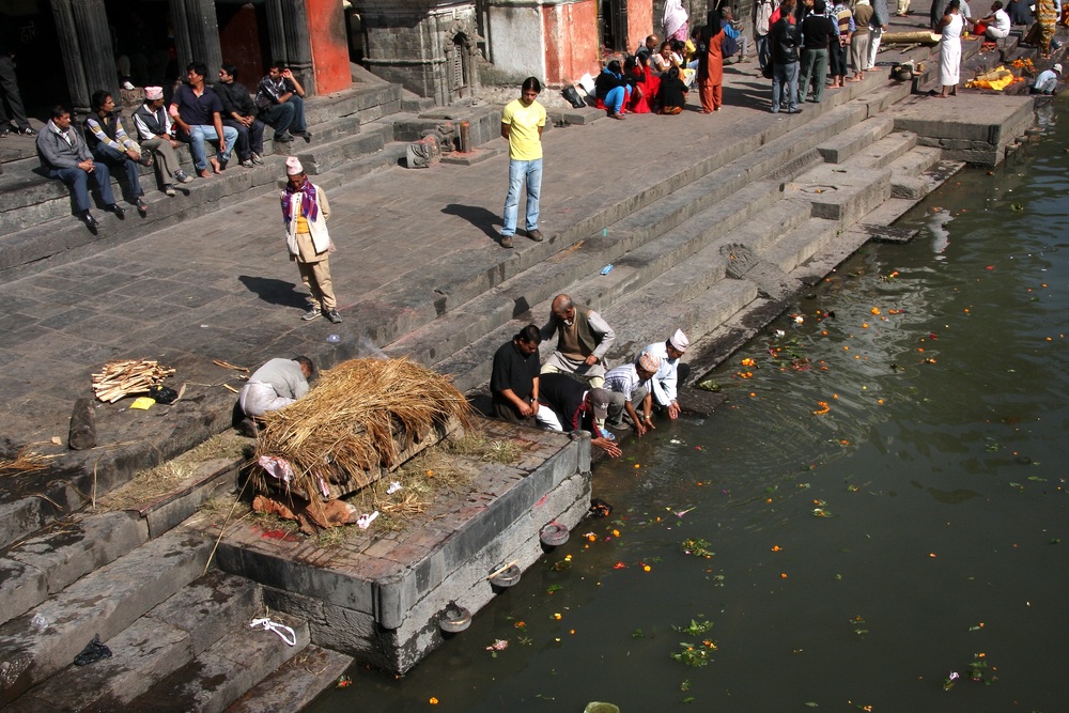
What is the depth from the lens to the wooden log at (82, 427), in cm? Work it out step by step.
Opposite edges: (82, 397), (82, 450)
True size parallel to the image plane ≈ 36.8 cm
Size in pixels = 450 − 397 = 53 px
Focal length ≈ 1050 px
Depth = focal length × true size / size in pixels = 1050 × 36.8 / 53 = 729.1 cm
